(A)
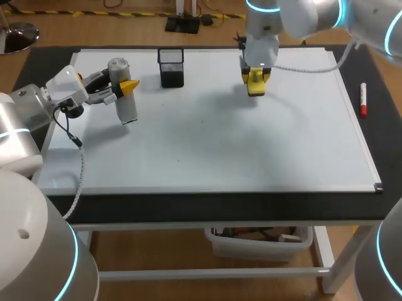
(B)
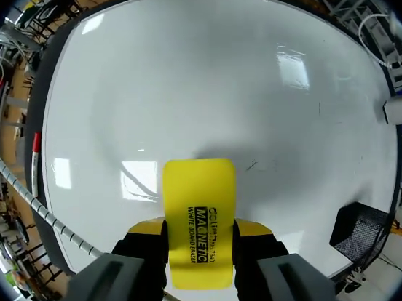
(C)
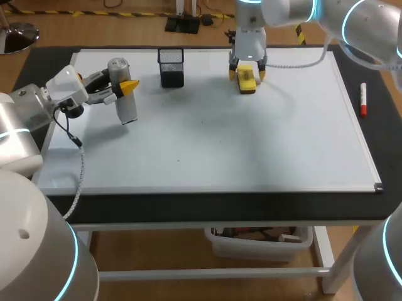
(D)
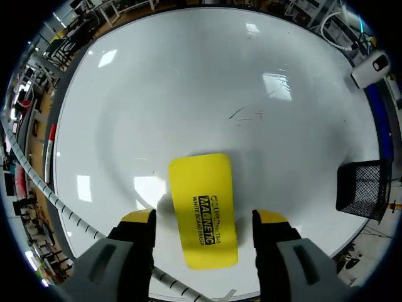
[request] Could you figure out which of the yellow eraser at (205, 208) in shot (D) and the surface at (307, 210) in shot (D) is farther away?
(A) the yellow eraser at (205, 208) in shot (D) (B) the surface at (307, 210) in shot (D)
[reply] B
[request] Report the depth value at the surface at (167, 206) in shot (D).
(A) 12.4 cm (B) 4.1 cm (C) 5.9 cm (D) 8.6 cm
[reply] A
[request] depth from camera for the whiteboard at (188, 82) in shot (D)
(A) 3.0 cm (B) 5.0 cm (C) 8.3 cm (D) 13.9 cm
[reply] D
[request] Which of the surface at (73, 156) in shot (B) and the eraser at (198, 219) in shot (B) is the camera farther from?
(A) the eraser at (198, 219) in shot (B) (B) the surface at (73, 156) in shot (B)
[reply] B
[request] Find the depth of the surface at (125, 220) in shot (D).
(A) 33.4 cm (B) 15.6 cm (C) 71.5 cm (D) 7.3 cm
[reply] D
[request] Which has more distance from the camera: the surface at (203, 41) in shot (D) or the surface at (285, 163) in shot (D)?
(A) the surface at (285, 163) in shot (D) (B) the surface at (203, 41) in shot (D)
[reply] B
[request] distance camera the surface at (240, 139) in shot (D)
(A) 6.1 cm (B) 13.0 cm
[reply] B
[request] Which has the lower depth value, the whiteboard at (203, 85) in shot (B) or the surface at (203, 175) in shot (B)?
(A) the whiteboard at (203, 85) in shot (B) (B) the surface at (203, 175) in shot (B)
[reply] B
